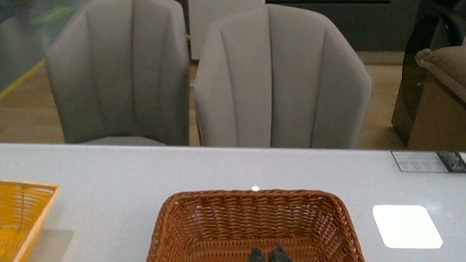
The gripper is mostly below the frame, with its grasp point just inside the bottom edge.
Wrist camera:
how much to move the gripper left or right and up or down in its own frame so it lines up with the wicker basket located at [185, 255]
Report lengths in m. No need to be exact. Left 0.07 meters and down 0.30 meters
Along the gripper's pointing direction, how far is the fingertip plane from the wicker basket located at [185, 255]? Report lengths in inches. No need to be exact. 13 inches
